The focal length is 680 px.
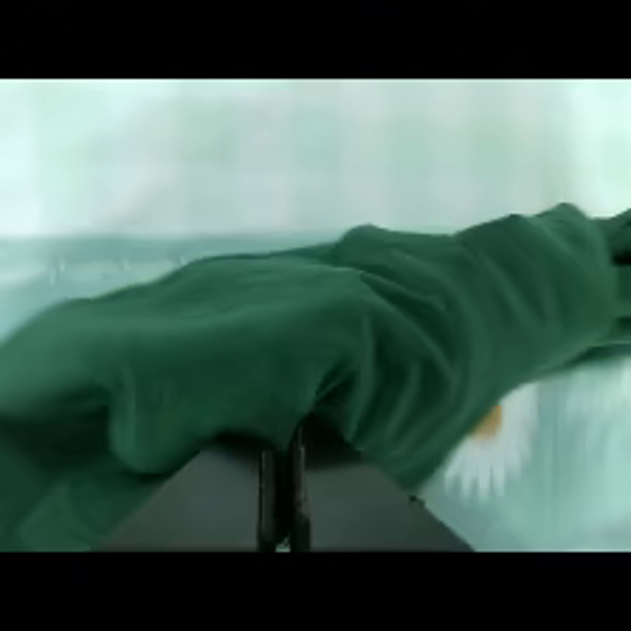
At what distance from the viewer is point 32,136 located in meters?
0.340

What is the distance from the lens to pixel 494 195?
1.667 ft

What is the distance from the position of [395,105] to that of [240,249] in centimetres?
15.7

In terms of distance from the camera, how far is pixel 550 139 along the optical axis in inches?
21.32

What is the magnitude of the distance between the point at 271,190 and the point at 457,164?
0.512 ft

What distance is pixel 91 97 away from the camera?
0.356 m

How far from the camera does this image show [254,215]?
15.99 inches

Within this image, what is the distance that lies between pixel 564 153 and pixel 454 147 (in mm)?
121

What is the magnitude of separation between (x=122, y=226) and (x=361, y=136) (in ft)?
0.574

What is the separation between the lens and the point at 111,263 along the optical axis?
1.184 ft

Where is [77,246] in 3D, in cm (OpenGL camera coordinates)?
(-11.3, 4.2, -35.2)

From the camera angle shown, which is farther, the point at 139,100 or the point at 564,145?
the point at 564,145

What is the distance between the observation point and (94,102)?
35.7 centimetres

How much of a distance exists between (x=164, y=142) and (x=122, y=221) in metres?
0.052

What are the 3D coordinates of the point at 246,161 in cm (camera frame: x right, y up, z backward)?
(-2.8, 9.8, -40.4)

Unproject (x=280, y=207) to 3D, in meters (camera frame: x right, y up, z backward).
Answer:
(-0.008, 0.073, -0.415)

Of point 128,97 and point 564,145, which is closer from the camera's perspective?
point 128,97

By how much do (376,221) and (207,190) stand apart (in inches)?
4.80

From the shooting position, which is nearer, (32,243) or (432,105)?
(32,243)

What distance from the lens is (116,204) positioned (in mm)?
363

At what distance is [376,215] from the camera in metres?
0.452
